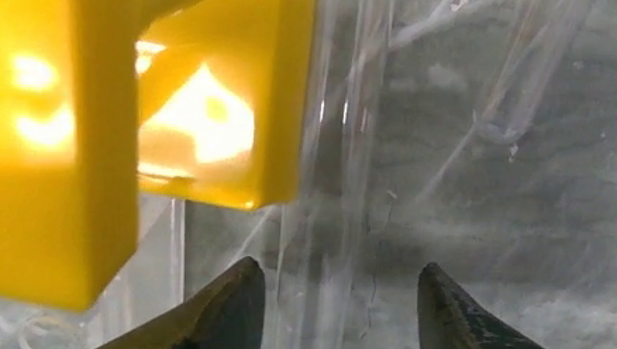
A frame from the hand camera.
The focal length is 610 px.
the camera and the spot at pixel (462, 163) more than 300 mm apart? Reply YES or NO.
NO
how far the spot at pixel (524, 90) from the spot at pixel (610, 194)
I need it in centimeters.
About 3.4 cm
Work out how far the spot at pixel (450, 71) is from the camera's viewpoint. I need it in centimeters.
About 13.0 cm
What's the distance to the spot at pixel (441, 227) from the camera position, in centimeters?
About 14.6 cm
